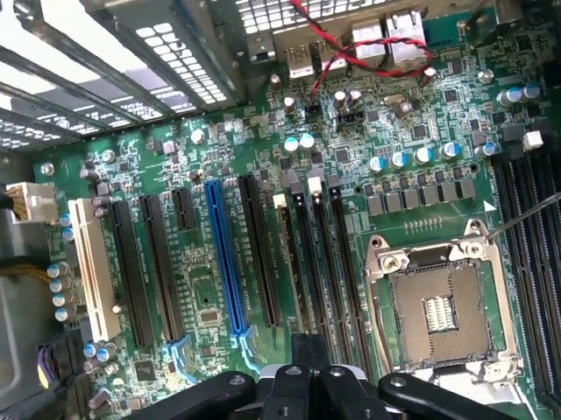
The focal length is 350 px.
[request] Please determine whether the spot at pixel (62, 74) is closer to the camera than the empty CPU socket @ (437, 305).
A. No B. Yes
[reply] B
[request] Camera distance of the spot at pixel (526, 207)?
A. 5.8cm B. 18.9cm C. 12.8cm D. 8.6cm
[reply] B
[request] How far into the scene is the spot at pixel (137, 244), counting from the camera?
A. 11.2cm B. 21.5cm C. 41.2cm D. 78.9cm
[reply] B
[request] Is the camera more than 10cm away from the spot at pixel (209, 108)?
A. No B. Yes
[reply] B
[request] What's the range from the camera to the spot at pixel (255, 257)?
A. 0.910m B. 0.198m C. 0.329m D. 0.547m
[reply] B
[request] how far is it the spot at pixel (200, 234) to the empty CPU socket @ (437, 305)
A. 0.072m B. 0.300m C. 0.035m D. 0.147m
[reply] D
